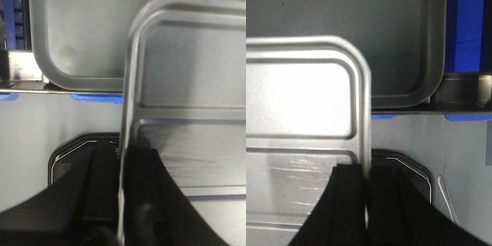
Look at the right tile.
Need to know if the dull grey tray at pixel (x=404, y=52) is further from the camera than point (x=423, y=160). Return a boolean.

False

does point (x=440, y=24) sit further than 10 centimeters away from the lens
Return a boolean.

True

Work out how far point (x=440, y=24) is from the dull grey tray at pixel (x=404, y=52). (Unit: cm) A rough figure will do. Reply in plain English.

Taking depth into account, point (x=440, y=24) and the dull grey tray at pixel (x=404, y=52) are 4 centimeters apart.

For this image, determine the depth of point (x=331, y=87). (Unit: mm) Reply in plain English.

In this image, the depth of point (x=331, y=87) is roughly 127 millimeters.

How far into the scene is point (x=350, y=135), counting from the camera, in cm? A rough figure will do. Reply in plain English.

Along the camera's viewing axis, point (x=350, y=135) is 13 centimeters out.

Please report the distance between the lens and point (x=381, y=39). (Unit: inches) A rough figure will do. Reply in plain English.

Seen from the camera, point (x=381, y=39) lies at a depth of 10 inches.

